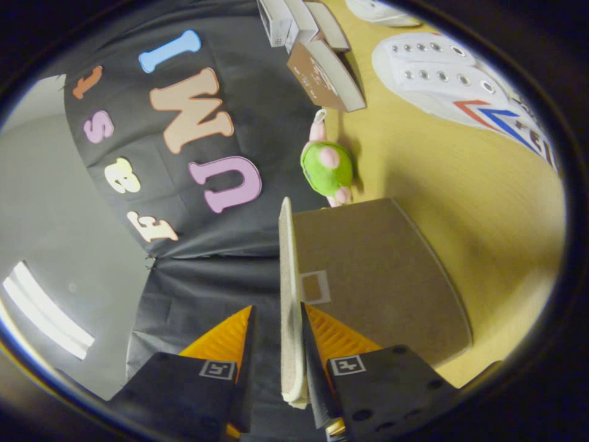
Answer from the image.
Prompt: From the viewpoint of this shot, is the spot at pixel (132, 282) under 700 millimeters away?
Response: nope

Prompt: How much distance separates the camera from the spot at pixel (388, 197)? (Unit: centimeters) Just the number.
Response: 30

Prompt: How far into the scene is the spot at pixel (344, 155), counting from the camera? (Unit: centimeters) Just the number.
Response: 40

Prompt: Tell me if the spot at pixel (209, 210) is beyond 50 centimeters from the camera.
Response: yep

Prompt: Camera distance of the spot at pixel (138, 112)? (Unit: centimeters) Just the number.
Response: 59

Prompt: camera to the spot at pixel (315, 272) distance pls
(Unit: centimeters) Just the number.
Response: 19

